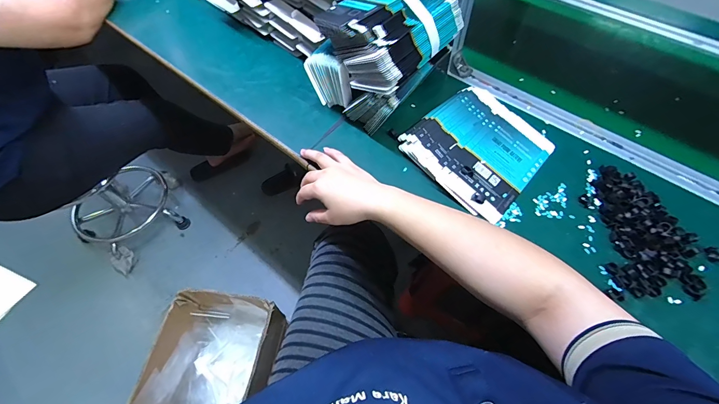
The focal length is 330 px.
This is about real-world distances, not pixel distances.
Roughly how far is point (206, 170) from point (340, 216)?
1.065 m

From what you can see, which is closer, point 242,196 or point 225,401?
point 225,401

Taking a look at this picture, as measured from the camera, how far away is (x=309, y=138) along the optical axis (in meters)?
0.533

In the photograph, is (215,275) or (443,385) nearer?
(443,385)

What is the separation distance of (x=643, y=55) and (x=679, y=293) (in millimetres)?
438

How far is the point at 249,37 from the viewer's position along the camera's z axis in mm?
656

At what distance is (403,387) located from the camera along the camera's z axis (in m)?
0.256

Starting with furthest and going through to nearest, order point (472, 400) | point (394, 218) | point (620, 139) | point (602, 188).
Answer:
1. point (620, 139)
2. point (602, 188)
3. point (394, 218)
4. point (472, 400)

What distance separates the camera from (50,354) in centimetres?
104.4

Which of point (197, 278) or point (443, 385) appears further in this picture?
point (197, 278)

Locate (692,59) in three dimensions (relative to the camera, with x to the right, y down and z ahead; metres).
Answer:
(0.608, -0.260, 0.592)

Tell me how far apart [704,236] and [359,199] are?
1.407 feet

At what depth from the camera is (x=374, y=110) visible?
0.488 m

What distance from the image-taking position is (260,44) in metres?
0.640

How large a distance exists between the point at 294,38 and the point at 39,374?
4.039 feet

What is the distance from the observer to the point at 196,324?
2.839 feet

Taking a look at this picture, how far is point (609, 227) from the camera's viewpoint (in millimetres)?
425

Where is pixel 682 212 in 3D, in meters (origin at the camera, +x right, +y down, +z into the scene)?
(0.420, 0.014, 0.425)

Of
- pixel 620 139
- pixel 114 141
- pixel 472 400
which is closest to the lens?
pixel 472 400

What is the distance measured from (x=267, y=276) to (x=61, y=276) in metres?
0.665

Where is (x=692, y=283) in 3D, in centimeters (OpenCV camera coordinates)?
(39.0, 9.6, 38.4)

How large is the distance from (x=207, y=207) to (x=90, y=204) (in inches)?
14.37

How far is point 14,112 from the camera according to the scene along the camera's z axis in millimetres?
720
